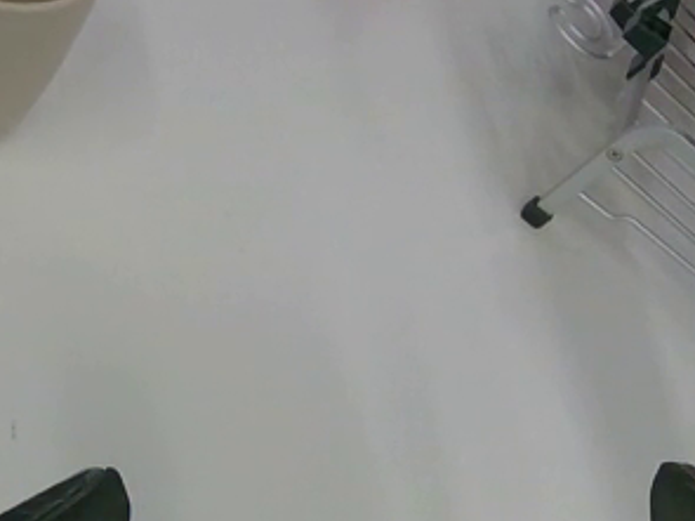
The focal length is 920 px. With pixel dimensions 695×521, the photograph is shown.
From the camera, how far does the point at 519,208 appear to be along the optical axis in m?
0.515

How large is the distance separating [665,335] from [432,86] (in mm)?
196

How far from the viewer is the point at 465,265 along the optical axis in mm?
477

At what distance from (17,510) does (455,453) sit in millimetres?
323

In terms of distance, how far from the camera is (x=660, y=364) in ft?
1.696

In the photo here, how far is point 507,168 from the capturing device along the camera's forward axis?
52.4cm

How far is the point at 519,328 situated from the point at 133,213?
0.204 metres

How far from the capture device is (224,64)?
0.458 metres

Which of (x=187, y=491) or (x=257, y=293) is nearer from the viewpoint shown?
(x=187, y=491)

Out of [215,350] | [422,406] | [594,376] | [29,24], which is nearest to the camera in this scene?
[29,24]

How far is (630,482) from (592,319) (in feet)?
0.301

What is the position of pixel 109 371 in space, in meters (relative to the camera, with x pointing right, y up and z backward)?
(-0.093, -0.044, -0.363)

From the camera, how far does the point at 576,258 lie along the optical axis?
0.520 meters

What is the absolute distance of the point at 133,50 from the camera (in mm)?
436

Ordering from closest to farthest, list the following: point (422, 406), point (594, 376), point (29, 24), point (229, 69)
point (29, 24), point (422, 406), point (229, 69), point (594, 376)

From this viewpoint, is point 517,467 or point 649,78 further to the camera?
point 649,78

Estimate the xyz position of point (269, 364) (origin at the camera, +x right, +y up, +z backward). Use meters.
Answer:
(-0.033, -0.045, -0.398)

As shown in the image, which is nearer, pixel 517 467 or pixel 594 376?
pixel 517 467

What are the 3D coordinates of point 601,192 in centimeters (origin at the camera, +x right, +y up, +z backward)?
(15.3, 4.0, -55.5)

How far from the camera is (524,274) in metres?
0.496

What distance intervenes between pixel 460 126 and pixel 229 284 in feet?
0.597

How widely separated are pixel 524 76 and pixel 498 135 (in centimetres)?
5.6

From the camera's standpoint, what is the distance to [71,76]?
0.414 m
